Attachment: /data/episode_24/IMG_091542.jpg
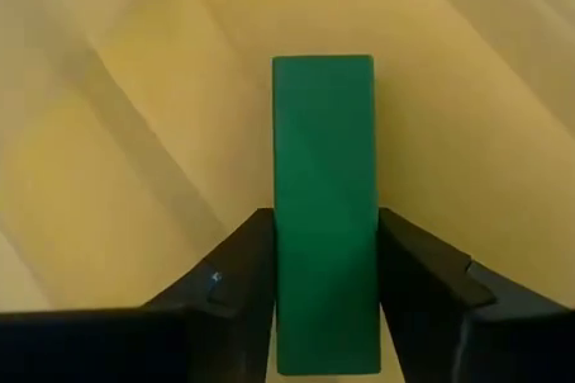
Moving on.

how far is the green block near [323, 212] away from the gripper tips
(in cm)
1.6 cm
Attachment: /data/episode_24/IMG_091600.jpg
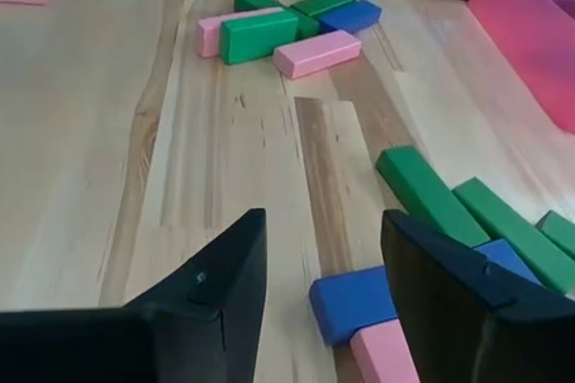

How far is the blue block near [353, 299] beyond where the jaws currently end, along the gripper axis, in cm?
4.7 cm
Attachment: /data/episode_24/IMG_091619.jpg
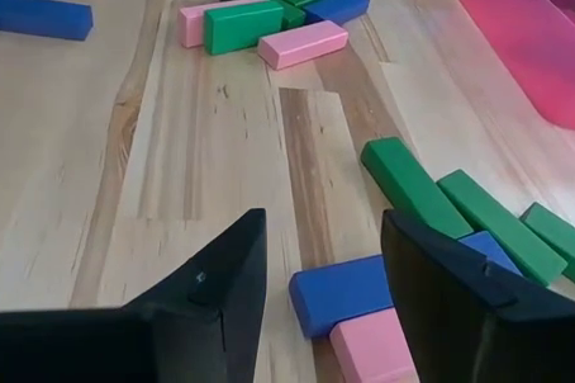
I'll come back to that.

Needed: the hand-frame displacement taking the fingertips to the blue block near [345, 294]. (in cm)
1.0 cm right, then 6.0 cm down, then 4.6 cm forward
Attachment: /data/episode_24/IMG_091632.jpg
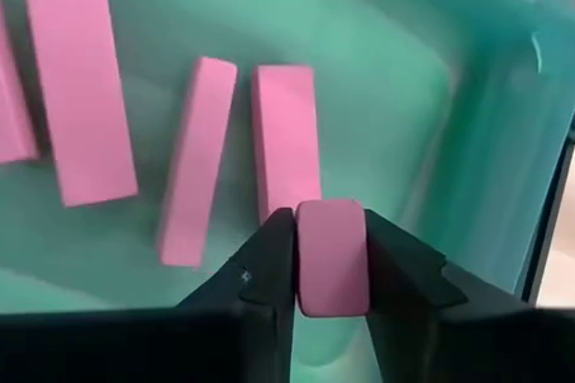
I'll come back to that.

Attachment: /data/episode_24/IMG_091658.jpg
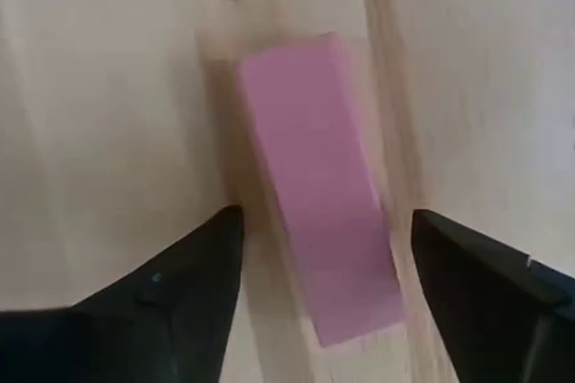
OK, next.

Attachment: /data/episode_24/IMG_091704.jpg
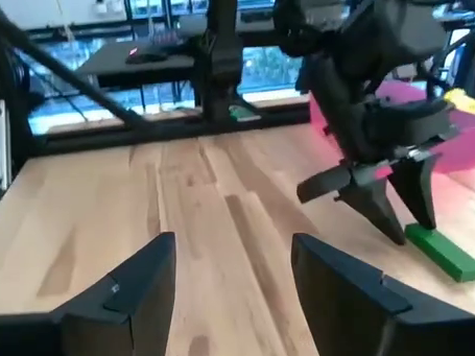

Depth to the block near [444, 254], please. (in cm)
32.2 cm
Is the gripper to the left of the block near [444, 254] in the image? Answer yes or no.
yes
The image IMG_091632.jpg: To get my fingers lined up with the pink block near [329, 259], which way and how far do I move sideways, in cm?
0.3 cm left
